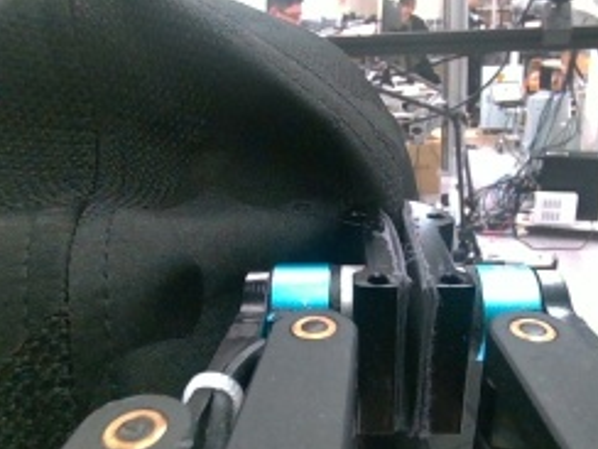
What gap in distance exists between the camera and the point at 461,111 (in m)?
1.751

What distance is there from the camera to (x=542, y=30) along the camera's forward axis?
89.0 cm

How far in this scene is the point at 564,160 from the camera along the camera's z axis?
9.079 ft

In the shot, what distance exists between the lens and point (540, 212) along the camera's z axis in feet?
9.116

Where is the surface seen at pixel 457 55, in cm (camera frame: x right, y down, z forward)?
(28.8, -30.7, 95.4)

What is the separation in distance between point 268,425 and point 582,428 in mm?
34

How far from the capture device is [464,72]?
181.3cm

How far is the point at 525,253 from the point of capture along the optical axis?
2575mm

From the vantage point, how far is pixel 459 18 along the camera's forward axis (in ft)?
5.773

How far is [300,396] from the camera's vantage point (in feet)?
0.201

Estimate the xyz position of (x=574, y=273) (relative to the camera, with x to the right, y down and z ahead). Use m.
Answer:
(1.270, 0.225, 2.338)

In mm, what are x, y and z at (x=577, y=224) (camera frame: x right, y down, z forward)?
(1489, -1, 2724)

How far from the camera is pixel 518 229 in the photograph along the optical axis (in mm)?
2849
